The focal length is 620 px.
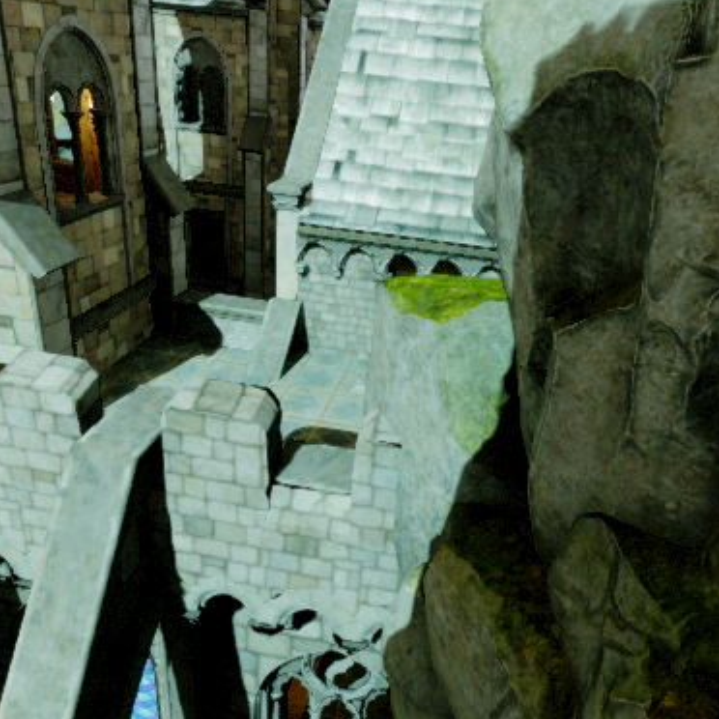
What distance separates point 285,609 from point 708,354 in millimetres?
7134

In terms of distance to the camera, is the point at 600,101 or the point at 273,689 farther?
the point at 273,689

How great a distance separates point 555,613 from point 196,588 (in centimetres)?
578

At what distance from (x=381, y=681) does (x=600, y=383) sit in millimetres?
8658

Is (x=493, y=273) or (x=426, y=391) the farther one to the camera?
(x=493, y=273)

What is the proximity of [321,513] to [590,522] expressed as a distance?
4.22 meters

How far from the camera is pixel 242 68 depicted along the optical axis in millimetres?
21271

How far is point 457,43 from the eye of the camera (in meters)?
13.9

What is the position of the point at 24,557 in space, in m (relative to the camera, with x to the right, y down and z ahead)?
(-4.72, 2.79, 9.59)

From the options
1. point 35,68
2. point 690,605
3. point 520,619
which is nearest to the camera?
point 690,605

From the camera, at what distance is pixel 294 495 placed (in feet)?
27.2

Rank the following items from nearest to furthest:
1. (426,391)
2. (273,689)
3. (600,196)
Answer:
(600,196), (426,391), (273,689)

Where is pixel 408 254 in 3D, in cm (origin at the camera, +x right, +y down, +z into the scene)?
(110, -225, 1285)

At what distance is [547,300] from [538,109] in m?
1.52

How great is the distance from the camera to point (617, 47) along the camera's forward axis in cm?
374

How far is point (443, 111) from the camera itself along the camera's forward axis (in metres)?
13.5

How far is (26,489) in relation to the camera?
355 inches

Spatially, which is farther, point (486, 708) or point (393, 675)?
point (393, 675)

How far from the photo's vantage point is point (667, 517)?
13.9 feet

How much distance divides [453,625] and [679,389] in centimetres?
318

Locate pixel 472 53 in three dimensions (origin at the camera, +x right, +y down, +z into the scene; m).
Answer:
(2.69, -7.19, 13.81)

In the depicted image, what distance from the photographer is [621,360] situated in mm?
4270

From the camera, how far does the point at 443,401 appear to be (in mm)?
6450
